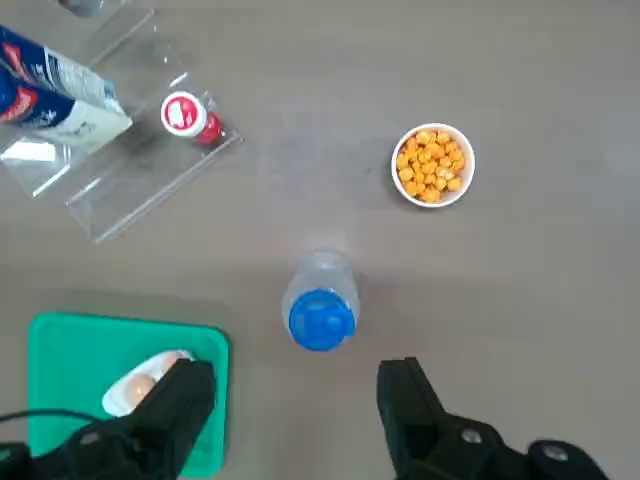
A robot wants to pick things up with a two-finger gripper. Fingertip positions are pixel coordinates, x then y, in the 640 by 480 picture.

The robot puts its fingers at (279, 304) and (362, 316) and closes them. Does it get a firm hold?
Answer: Yes

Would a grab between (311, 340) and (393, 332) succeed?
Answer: No

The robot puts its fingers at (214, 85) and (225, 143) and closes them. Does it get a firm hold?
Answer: No

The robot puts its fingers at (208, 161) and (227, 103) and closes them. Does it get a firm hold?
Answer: No

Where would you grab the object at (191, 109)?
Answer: [[179, 144], [203, 94]]

